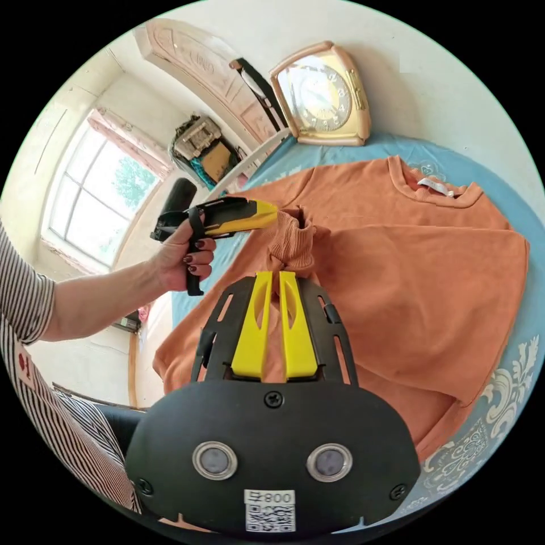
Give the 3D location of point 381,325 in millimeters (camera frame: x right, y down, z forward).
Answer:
(143, 65, 181)

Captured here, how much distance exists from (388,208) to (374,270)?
138mm

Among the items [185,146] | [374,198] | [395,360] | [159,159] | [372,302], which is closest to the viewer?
[395,360]

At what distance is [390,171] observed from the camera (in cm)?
25.1

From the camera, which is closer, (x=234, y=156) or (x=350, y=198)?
(x=350, y=198)

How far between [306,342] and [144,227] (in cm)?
340.1

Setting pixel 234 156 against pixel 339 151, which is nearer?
pixel 339 151

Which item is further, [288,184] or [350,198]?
[288,184]

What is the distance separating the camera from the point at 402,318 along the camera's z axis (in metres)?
0.17

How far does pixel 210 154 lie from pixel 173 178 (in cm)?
98.1

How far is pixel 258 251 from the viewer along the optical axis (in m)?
0.39

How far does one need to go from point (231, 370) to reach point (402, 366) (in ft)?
0.69

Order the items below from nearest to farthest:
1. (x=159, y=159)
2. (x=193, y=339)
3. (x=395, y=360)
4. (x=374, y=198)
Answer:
(x=395, y=360) → (x=374, y=198) → (x=193, y=339) → (x=159, y=159)

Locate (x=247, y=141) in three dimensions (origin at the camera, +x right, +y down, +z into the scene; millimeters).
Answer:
(-309, -1478, 1360)

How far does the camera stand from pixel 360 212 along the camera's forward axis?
273 mm

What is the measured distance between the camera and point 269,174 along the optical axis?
58.0cm

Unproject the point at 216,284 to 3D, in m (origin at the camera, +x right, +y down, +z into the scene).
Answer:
(-0.162, 0.021, 0.415)

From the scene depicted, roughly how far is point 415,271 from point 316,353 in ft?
0.72

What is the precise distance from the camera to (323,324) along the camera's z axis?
7.9 centimetres

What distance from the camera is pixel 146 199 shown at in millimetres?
2005

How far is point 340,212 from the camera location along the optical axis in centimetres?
30.1

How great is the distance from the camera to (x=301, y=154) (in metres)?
0.53

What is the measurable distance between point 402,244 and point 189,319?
0.53 meters
